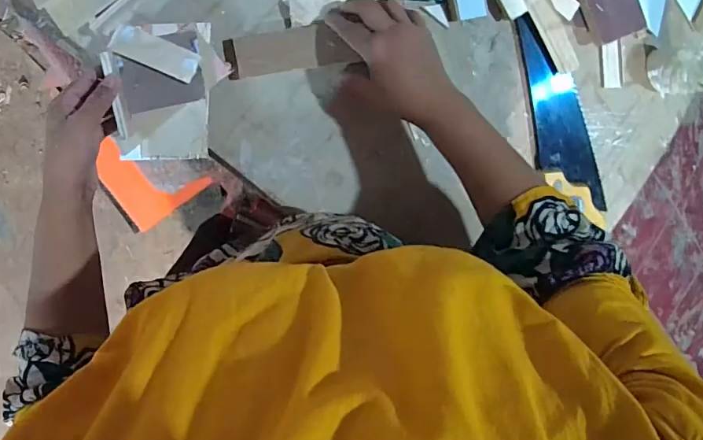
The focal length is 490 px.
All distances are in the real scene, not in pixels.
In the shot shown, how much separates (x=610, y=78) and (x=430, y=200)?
0.311m

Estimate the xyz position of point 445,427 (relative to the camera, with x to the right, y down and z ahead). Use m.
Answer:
(0.042, 0.085, 0.187)

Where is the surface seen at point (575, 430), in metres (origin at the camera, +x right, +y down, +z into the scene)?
(0.114, 0.099, 0.202)

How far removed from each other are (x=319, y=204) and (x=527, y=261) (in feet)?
0.809

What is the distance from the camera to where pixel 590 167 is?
0.586 metres

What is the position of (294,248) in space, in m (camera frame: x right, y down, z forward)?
(-0.046, 0.023, 0.391)

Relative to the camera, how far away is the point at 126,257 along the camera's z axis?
4.026 ft

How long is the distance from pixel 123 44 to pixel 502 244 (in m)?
0.397

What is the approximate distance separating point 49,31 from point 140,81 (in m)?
0.151

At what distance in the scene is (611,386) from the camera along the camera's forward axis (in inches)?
8.58

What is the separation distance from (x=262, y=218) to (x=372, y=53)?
10.83 inches

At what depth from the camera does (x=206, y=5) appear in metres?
0.466

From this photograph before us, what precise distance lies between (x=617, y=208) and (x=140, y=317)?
64.5 cm

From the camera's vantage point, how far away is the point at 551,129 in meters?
0.567

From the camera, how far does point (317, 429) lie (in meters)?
0.197

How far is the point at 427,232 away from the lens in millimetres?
576

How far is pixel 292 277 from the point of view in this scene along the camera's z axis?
299 millimetres

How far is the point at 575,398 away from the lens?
21.8 centimetres
